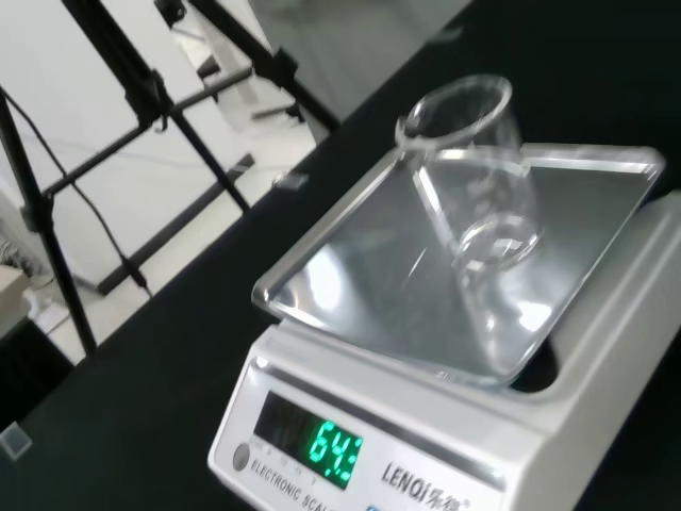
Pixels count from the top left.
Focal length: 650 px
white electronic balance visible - Yes.
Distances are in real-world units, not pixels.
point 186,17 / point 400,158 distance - 368.9 centimetres.
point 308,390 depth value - 34.3 centimetres.
